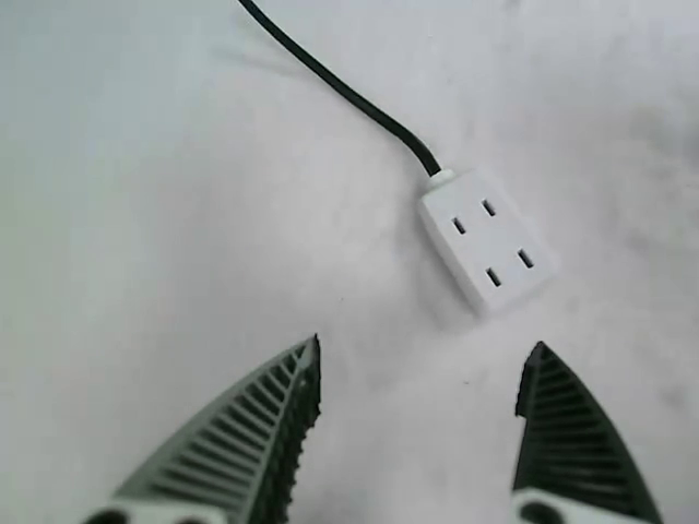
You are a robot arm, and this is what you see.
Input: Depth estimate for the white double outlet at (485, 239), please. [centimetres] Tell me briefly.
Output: 17.1 cm from the camera.
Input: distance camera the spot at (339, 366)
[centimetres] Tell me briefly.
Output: Estimated at 18.4 cm.
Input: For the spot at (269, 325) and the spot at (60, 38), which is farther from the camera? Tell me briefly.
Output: It's the spot at (60, 38).
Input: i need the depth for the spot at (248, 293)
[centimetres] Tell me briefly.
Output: Approximately 20.3 cm.
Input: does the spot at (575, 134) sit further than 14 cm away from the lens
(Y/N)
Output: Y
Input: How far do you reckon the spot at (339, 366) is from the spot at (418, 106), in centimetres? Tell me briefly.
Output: roughly 11.7 cm
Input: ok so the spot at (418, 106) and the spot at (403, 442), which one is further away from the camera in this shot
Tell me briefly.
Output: The spot at (418, 106) is the farther one.
